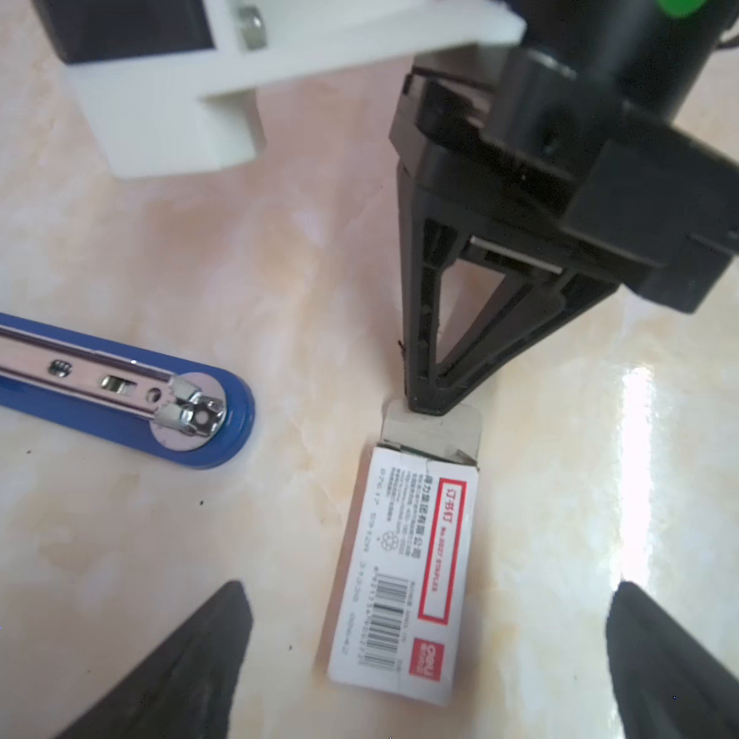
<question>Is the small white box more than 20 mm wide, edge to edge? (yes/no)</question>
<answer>yes</answer>
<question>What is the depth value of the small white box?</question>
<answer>138 mm</answer>
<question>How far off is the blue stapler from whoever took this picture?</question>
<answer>139 mm</answer>
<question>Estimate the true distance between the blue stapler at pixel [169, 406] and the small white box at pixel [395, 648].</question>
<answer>107 mm</answer>
